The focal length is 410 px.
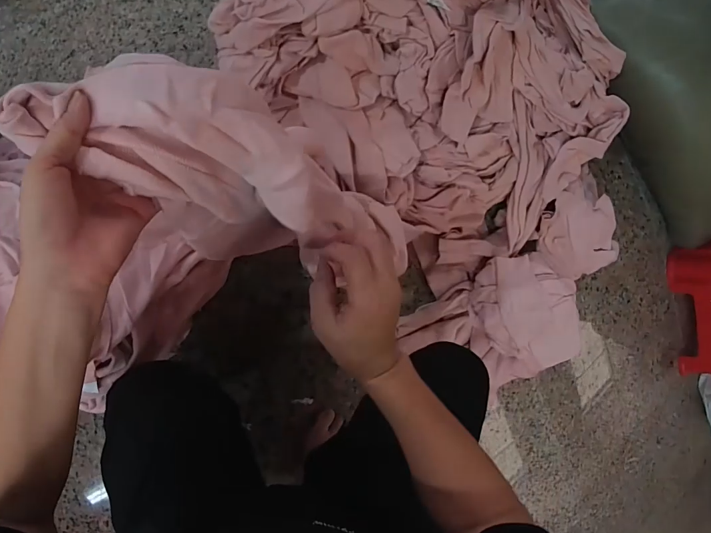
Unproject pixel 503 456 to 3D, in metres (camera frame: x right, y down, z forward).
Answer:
(0.357, 0.416, 0.822)

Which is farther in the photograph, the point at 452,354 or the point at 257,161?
the point at 452,354

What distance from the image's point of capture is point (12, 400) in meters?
0.163

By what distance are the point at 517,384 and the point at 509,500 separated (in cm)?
56.1

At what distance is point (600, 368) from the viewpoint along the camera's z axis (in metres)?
0.908

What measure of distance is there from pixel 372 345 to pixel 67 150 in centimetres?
26.2

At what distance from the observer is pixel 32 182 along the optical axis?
169 mm

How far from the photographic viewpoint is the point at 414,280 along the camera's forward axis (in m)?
0.775

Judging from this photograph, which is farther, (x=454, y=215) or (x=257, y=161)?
(x=454, y=215)

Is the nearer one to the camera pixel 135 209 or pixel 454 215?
pixel 135 209

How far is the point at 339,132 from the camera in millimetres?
617

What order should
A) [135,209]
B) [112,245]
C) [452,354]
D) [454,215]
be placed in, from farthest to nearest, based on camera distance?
[454,215] → [452,354] → [135,209] → [112,245]

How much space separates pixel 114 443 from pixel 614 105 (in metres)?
1.025

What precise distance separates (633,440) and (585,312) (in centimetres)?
52.6

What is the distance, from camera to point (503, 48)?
614 mm

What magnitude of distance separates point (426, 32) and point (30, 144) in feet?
1.864

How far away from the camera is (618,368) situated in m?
0.932

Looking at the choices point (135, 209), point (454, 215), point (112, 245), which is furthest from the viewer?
point (454, 215)

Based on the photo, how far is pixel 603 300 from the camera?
90.5 cm

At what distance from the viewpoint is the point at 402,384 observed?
1.115 feet

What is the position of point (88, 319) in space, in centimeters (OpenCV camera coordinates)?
(-15.1, 2.9, 19.8)

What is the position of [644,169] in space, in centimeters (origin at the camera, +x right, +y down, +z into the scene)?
(85.6, -29.1, 95.4)

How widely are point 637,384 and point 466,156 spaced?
86.6 cm
